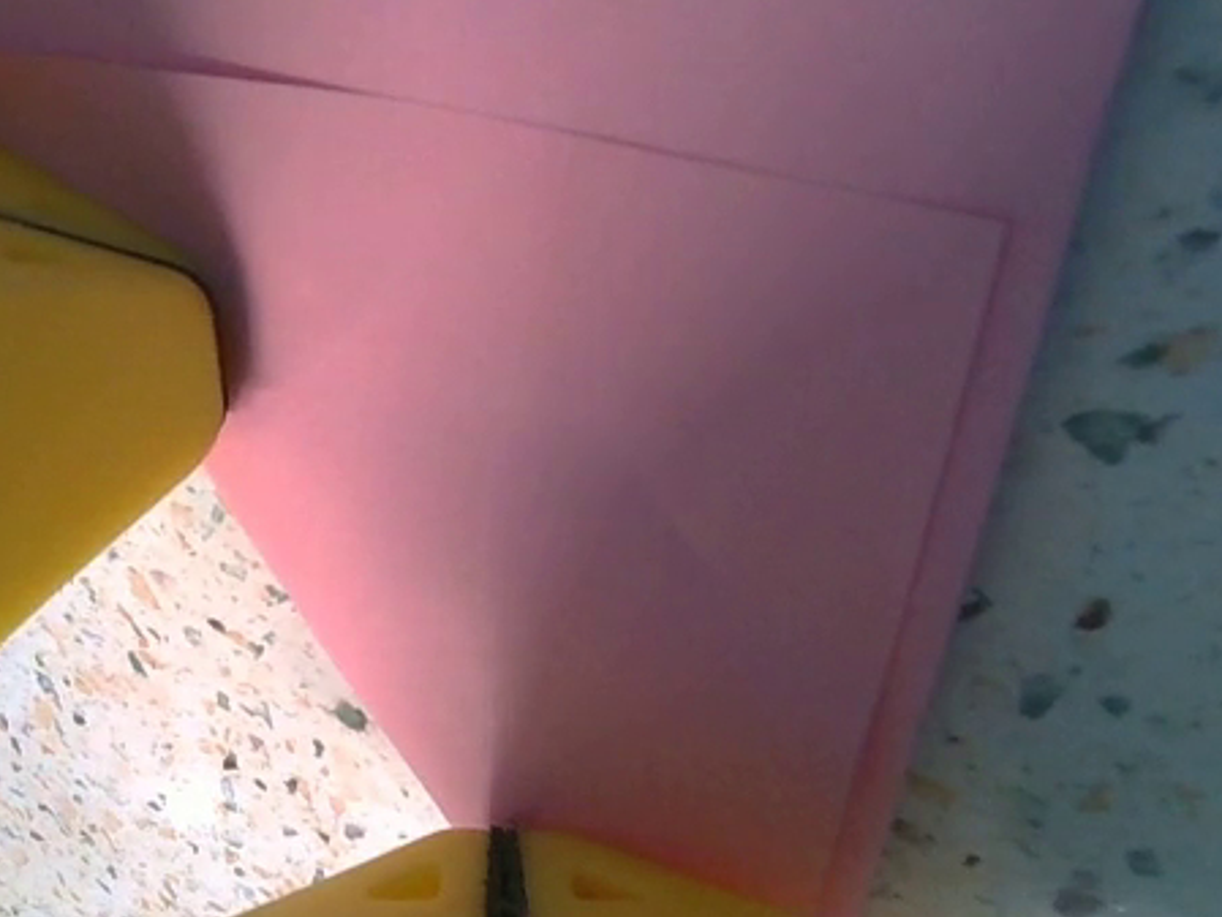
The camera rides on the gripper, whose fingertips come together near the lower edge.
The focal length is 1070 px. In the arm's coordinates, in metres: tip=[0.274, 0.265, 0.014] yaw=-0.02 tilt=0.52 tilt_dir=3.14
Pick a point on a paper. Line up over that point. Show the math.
Paper: pixel (651, 423)
Going straight down, the gripper lands at: (539, 838)
Offset right in the image ≈ 0.009 m
Offset up in the image ≈ 0.044 m
Image right, in the arm's axes = (cos(yaw), sin(yaw)) = (cos(-0.02), sin(-0.02)) = (1.000, -0.020)
Image up, in the arm's axes = (-sin(yaw), cos(yaw)) = (0.020, 1.000)
Move = offset right · image right + offset up · image up = 0.009 · (1.000, -0.020) + 0.044 · (0.020, 1.000) = (0.010, 0.044) m
Target = tip + move = (0.274, 0.265) + (0.010, 0.044) = (0.284, 0.309) m
Distance to move = √(0.010² + 0.044²) = 0.045 m
Lined up before moving (within 0.02 m)? 0.045 ≥ 0.02, so no
